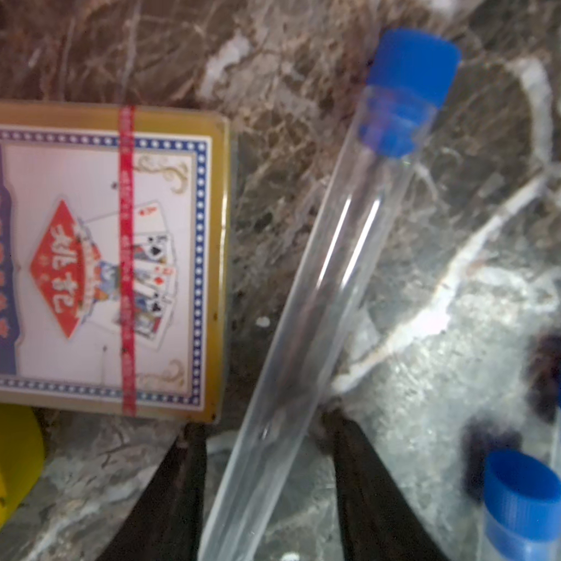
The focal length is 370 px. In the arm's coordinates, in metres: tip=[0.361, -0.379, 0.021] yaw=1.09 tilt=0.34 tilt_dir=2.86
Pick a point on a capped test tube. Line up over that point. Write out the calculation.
Capped test tube: pixel (323, 274)
Where the gripper would land: (266, 431)
Offset right in the picture ≈ 0.014 m
Offset up in the picture ≈ 0.041 m
Picture right, in the arm's axes = (cos(yaw), sin(yaw)) = (cos(1.09), sin(1.09)) = (0.462, 0.887)
Picture up, in the arm's axes = (-sin(yaw), cos(yaw)) = (-0.887, 0.462)
Move = offset right × picture right + offset up × picture up = 0.014 × (0.462, 0.887) + 0.041 × (-0.887, 0.462) = (-0.030, 0.031) m
New position = tip + move = (0.361, -0.379) + (-0.030, 0.031) = (0.331, -0.348) m
Distance to move = √((-0.030)² + 0.031²) = 0.043 m
Lined up to begin with (within 0.02 m)? 0.043 ≥ 0.02, so no
